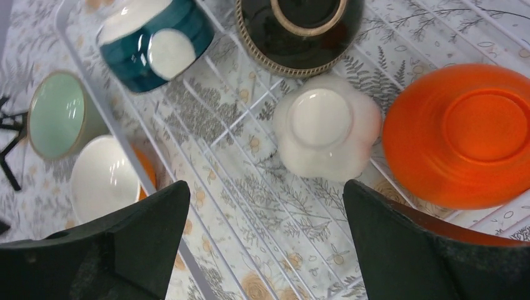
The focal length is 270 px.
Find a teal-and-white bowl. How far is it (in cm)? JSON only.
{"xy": [156, 44], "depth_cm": 22.8}
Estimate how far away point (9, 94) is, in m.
0.512
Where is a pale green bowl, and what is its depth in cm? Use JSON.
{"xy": [56, 115], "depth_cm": 38.2}
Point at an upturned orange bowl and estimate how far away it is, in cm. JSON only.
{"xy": [462, 134], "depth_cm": 16.5}
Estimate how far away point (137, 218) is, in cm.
9.2
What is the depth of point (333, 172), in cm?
21.9
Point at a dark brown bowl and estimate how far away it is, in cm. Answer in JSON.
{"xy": [299, 31], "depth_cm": 19.2}
